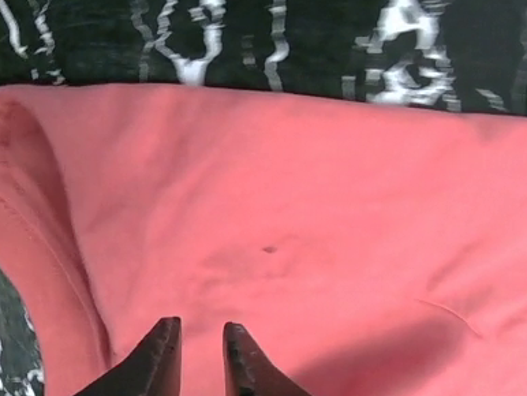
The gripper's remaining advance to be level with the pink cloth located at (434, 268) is 99 mm.
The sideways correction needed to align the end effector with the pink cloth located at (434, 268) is 121 mm to the right.
